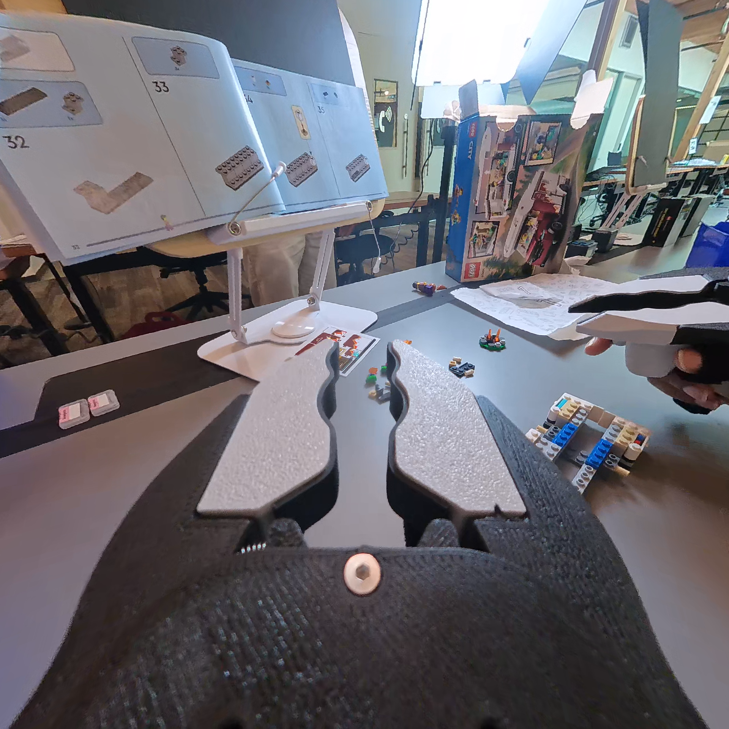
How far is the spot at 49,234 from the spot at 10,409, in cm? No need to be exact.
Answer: Best guess: 24 cm.
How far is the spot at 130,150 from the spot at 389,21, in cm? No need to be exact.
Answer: Best guess: 578 cm.
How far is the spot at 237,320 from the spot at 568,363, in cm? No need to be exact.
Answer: Best guess: 40 cm.
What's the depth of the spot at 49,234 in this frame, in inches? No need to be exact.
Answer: About 8 in.
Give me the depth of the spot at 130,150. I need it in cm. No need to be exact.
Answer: I'd estimate 22 cm.
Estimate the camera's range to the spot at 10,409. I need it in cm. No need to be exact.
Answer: Approximately 32 cm.
